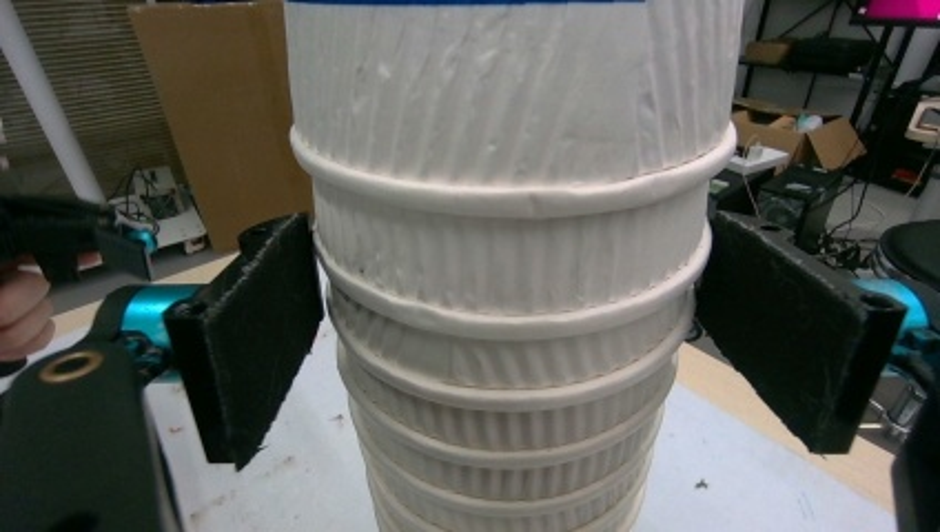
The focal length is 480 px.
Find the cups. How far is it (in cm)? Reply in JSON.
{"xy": [511, 222], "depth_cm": 5.7}
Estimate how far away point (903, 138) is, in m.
2.194
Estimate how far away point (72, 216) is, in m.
0.283
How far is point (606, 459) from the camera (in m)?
0.084
